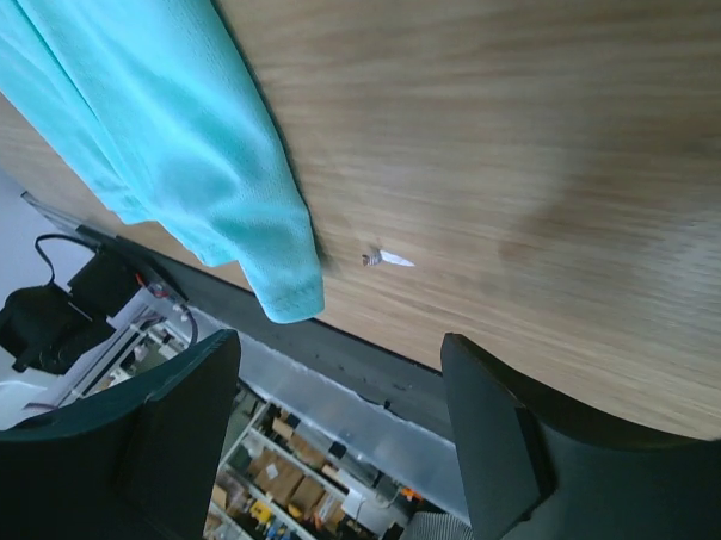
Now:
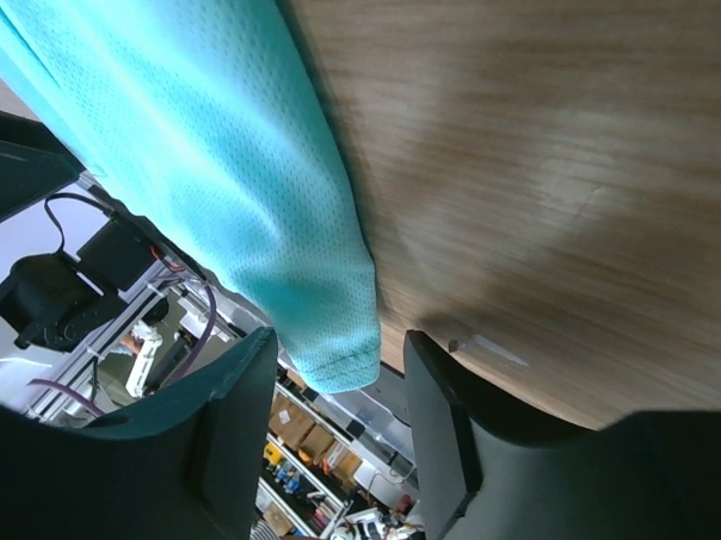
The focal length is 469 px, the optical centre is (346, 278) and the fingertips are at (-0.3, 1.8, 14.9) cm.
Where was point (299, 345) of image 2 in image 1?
[259, 276]
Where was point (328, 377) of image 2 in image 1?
[284, 308]
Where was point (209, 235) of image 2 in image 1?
[194, 196]
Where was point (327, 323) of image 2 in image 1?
[278, 256]
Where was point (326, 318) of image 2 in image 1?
[277, 253]
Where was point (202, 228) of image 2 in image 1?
[189, 192]
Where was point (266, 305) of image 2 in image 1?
[233, 241]
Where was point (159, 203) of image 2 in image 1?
[153, 186]
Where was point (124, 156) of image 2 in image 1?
[130, 152]
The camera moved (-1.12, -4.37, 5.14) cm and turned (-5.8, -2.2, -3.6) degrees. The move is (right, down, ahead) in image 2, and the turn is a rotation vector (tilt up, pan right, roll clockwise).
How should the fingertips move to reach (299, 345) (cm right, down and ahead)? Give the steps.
In image 1: (259, 276)
Lens distortion: small
Corrected for the turn = (259, 276) rotated by (5.8, 2.2, 3.6) degrees = (279, 224)
Shift in y = 224 − 345 = -121 px
Pixels from centre = 224 − 278 = -54 px
Depth = (focal length × move down − pixels from centre × move ahead) ÷ shift = (469 × (-4.37) − (-54) × 5.14) ÷ (-121) = (-2049.53 − (-277.56)) ÷ (-121) = -1771.97 ÷ (-121) = 14.6 cm
Right of the camera = (x − centre x) × depth ÷ focal length = (299 − 346) × 14.6 ÷ 469 = -1.5 cm
Down from the camera = (y − centre y) × depth ÷ focal length = (345 − 278) × 14.6 ÷ 469 = 2.1 cm
Offset = (right, down, depth) − fingertips = (-1.5, 2.1, 14.6) − (-0.3, 1.8, 14.9) = (-1.2, 0.3, -0.3) cm
Between the fingers? yes
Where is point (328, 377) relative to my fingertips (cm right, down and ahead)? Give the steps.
In image 1: (284, 308)
Lens distortion: small
Corrected for the turn = (284, 308) rotated by (5.8, 2.2, 3.6) degrees = (302, 257)
Shift in y = 257 − 377 = -120 px
Pixels from centre = 257 − 278 = -21 px
Depth = (focal length × move down − pixels from centre × move ahead) ÷ shift = (469 × (-4.37) − (-21) × 5.14) ÷ (-120) = (-2049.53 − (-107.94)) ÷ (-120) = -1941.59 ÷ (-120) = 16.2 cm
Right of the camera = (x − centre x) × depth ÷ focal length = (328 − 346) × 16.2 ÷ 469 = -0.6 cm
Down from the camera = (y − centre y) × depth ÷ focal length = (377 − 278) × 16.2 ÷ 469 = 3.4 cm
Offset = (right, down, depth) − fingertips = (-0.6, 3.4, 16.2) − (-0.3, 1.8, 14.9) = (-0.3, 1.6, 1.3) cm
Between the fingers? no
